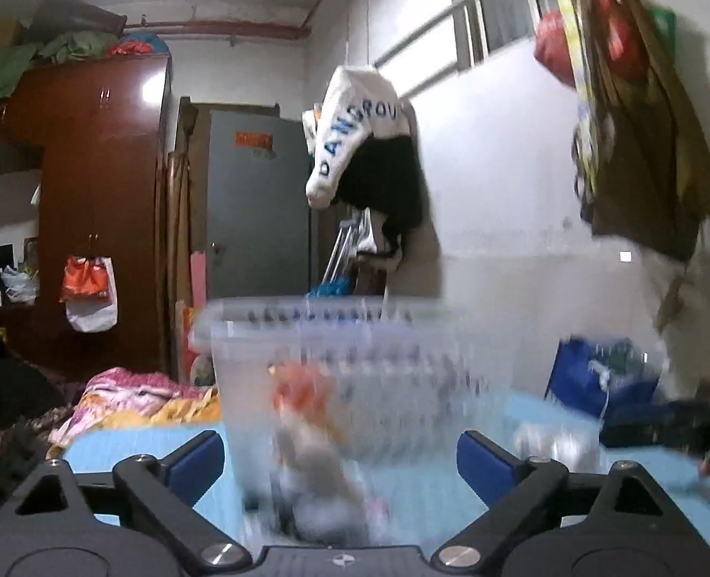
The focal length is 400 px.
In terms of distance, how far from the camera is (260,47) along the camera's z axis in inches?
114.88

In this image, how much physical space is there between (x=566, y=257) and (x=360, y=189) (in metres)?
0.77

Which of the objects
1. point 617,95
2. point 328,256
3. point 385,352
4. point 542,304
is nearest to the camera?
point 385,352

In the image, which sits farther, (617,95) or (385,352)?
(617,95)

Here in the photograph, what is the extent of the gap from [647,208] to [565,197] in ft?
1.38

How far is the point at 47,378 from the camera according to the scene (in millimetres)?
1063

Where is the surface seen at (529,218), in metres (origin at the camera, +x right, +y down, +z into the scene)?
(0.503, -0.216, 1.080)

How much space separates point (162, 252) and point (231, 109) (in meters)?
1.28

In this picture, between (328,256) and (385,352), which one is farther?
(328,256)

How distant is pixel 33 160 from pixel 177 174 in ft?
3.67

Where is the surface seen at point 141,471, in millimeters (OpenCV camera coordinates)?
(-53, 44, 81)

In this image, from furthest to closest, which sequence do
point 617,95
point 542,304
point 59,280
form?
point 59,280, point 542,304, point 617,95

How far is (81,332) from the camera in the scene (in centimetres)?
205.1

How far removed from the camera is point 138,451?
312 millimetres

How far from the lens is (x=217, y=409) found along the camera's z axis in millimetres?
1128

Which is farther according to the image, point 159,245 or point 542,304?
point 159,245

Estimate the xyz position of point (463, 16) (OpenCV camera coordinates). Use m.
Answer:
(0.440, -1.115, 1.309)

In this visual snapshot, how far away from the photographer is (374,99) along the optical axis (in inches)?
60.26

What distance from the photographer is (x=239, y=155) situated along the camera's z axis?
106.30 inches

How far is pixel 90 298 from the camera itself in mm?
2021

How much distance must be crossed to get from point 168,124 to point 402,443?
312.6 centimetres

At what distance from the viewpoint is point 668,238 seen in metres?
0.55

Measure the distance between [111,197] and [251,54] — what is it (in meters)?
1.73
